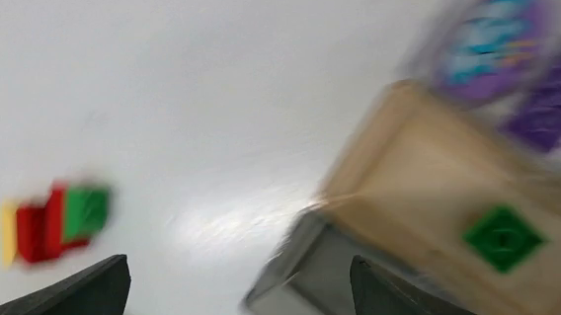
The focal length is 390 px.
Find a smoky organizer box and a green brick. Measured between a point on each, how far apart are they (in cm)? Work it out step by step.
Smoky organizer box: pixel (324, 297), depth ≈ 28.4 cm
Green brick: pixel (502, 238), depth ≈ 23.1 cm
Difference across the image ≈ 10.8 cm
Depth difference = 28.4 − 23.1 = 5.3 cm
Straight-line distance = √(difference across the image² + depth difference²) = √(10.8² + 5.3²) = 12.0 cm
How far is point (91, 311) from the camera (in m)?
0.115
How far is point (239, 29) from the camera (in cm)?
29.5
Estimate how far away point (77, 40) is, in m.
0.355
